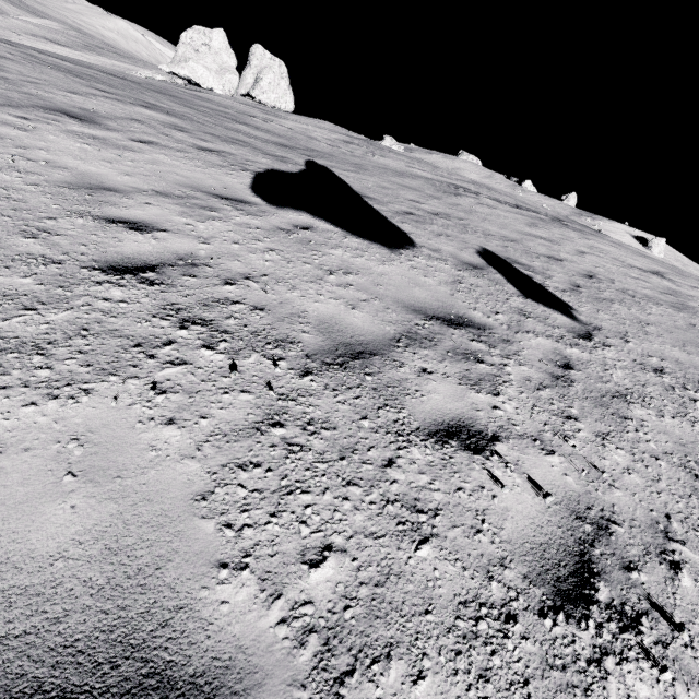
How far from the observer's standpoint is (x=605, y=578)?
207cm

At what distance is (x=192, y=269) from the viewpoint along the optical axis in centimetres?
357

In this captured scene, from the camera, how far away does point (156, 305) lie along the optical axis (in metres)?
2.94

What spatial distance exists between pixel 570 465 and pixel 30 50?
61.4 feet

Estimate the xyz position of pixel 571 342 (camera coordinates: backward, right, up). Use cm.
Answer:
(-483, 307, 10)

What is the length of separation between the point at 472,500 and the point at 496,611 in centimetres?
60

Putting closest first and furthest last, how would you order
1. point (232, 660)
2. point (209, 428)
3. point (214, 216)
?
point (232, 660) → point (209, 428) → point (214, 216)

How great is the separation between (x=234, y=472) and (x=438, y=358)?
89.5 inches

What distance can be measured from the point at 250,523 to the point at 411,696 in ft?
3.20

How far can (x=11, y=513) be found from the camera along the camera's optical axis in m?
1.52

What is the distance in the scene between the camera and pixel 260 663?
1.36m

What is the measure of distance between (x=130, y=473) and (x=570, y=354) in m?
4.84

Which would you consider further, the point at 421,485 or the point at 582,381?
the point at 582,381

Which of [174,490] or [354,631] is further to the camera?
[174,490]

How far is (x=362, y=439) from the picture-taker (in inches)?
94.4

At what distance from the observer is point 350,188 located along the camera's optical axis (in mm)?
9047

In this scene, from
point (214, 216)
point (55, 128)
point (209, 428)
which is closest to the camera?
point (209, 428)

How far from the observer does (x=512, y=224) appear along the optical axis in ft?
37.6

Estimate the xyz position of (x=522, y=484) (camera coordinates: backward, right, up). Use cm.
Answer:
(-248, 123, -96)

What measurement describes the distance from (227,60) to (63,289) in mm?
47441

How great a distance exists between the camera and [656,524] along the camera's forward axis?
252cm

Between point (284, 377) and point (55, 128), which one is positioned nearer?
point (284, 377)

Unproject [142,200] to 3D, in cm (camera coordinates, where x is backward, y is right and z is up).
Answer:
(-458, -271, 195)
